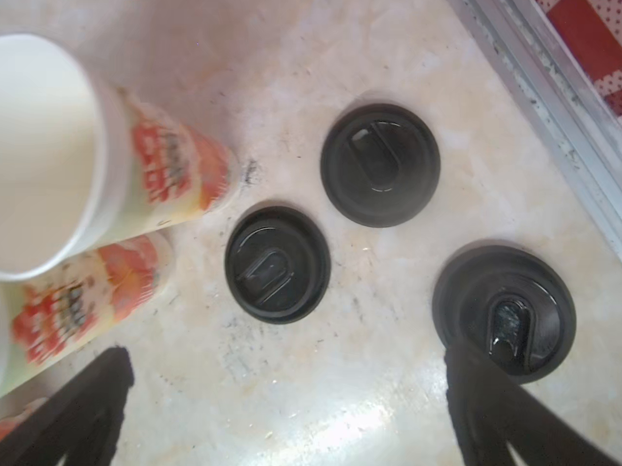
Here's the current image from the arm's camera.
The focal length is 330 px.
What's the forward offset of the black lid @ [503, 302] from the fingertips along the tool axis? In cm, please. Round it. 11
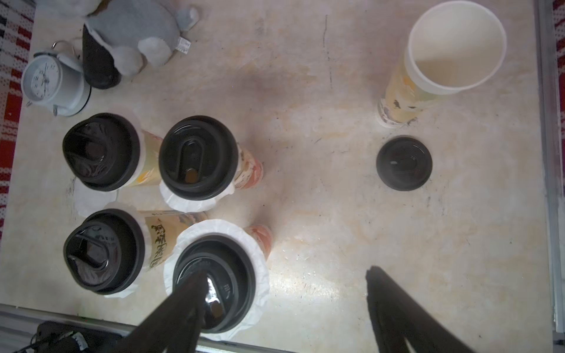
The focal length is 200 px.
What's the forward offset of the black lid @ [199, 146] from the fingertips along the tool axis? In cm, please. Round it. 14
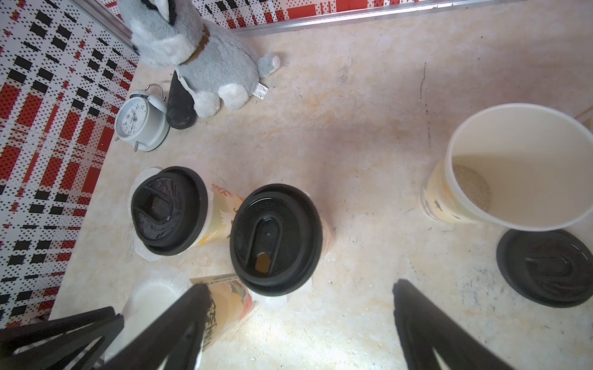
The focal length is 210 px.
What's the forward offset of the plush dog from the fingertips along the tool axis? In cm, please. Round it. 36
